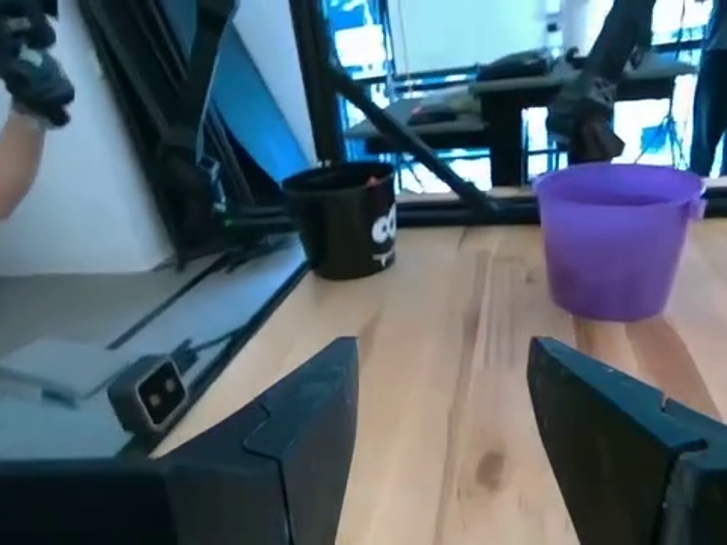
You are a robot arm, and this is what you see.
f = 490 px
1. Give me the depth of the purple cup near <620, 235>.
1.3 feet
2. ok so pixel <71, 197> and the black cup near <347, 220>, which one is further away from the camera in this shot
Pixel <71, 197>
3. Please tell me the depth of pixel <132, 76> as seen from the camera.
8.4 feet
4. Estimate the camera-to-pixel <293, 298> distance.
1.9 feet
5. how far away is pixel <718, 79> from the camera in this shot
7.7 feet
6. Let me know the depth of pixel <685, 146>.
9.0 feet
